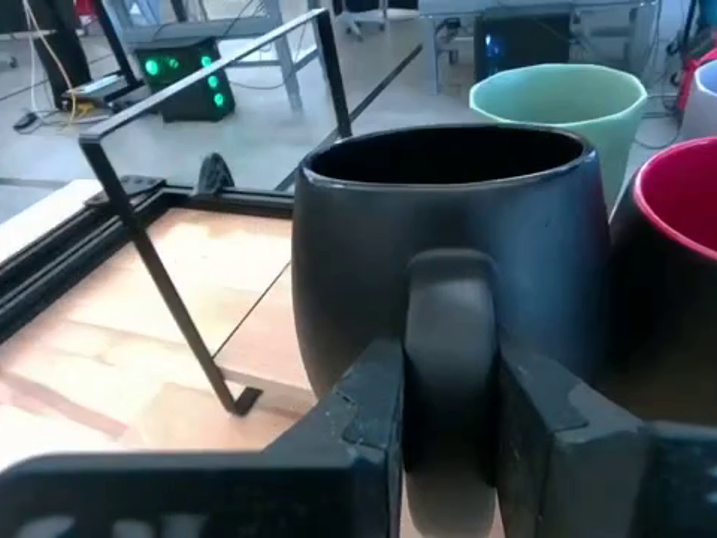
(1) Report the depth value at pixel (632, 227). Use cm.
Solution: 14.6 centimetres
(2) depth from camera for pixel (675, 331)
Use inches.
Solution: 5.4 inches
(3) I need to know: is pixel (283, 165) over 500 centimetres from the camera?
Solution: No
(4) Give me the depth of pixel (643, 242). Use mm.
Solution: 141 millimetres
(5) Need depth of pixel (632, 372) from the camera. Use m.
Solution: 0.151 metres
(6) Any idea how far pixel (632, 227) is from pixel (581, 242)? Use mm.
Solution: 41 millimetres
